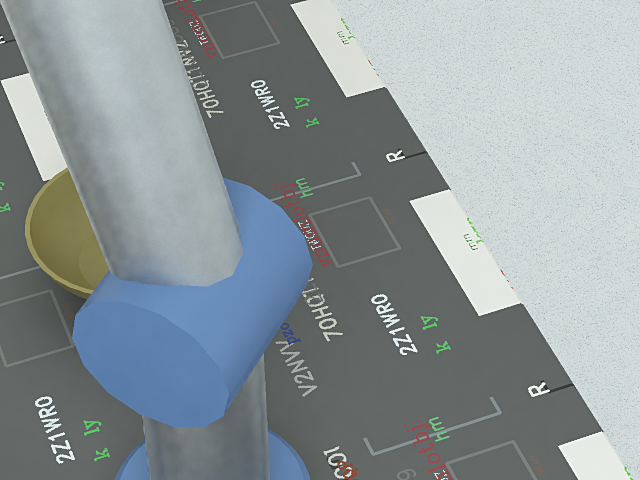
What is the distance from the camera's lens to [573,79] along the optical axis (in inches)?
107.44

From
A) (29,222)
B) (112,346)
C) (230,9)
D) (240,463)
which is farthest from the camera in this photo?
(230,9)

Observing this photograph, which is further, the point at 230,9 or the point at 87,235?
the point at 230,9

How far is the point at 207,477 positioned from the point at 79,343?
0.112 meters

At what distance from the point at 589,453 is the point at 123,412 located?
268 mm

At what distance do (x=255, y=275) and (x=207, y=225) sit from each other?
0.044 m

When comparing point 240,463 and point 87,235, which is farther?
point 87,235

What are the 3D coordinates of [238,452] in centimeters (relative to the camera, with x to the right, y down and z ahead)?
(-4.1, 10.6, 97.0)

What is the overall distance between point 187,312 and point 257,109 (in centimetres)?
44.2

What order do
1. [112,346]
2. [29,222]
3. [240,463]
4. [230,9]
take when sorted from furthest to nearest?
[230,9] > [29,222] > [240,463] > [112,346]

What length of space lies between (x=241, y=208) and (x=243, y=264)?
31 millimetres

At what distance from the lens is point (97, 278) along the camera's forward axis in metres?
1.188

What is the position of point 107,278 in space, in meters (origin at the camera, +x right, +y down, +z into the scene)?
(-0.099, 0.018, 0.902)

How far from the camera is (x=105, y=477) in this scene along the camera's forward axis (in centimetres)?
108.8

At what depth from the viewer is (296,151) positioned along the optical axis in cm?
126.9

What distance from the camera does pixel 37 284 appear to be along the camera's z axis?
1.190 meters

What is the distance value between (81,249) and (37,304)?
0.158ft

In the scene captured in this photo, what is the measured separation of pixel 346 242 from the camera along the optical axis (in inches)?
47.71

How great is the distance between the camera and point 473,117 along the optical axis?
8.784 feet

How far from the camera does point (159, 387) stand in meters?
0.907

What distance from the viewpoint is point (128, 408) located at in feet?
3.682

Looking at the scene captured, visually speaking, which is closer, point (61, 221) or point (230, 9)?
point (61, 221)

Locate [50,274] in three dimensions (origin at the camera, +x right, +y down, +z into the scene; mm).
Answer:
(-159, 20, 1146)
